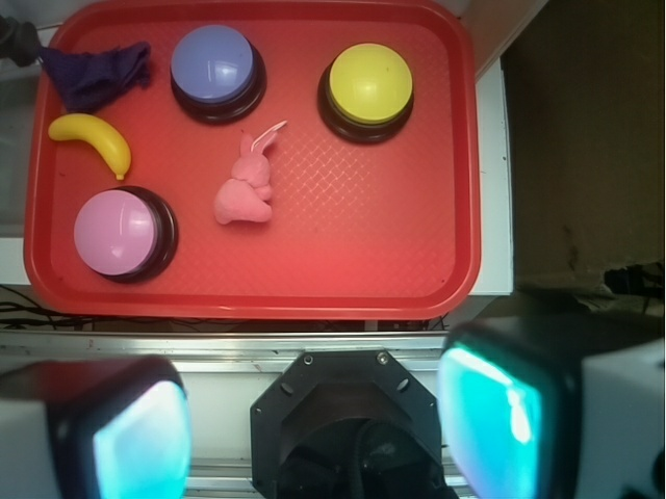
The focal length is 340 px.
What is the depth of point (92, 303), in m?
0.289
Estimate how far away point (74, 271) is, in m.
0.300
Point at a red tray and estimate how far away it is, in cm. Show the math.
Location: (370, 236)
Edges: (31, 159), (477, 159)
Size in pixels = 477 - 31 = 446 px
Actual size ≈ 40.5 cm
Distance = focal length · actual size / size in pixels = 340 · 40.5 / 446 = 30.9 cm
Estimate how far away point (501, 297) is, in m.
0.315
